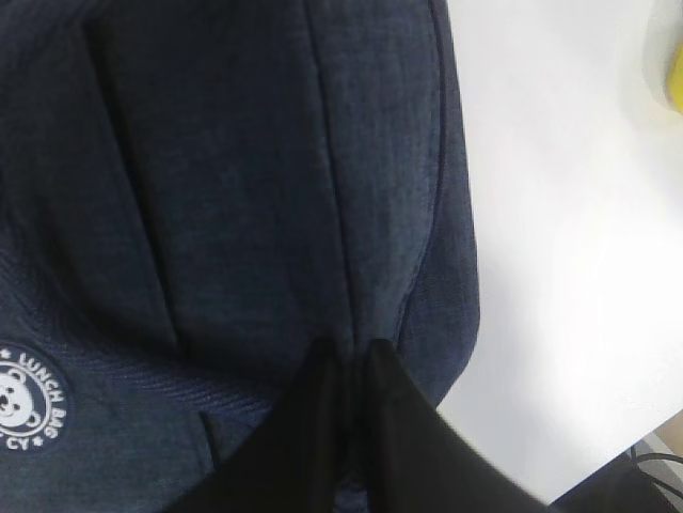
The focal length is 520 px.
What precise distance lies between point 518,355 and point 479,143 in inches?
5.57

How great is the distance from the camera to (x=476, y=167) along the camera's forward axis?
0.32 m

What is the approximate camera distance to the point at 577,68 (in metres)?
0.33

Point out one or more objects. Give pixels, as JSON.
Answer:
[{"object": "boxy dark lunch bag", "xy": [268, 192]}]

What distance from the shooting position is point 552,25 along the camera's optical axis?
318mm

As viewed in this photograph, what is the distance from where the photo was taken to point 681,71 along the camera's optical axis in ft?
1.07

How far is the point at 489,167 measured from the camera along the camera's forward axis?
324 mm

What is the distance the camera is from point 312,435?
0.08 m

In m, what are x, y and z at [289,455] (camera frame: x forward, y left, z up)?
(0.074, 0.007, -0.030)

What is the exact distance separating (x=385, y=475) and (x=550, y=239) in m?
0.30

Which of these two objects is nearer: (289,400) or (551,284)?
(289,400)

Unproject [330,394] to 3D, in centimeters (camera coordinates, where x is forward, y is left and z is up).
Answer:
(9.3, 0.2, -2.8)

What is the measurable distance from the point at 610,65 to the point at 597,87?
0.02 metres

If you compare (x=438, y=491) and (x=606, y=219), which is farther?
(x=606, y=219)

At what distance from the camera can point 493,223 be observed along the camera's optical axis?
32.9 centimetres

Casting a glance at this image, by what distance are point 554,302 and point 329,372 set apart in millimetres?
288

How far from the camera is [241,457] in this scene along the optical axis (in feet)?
0.24

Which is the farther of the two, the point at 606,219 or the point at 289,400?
the point at 606,219
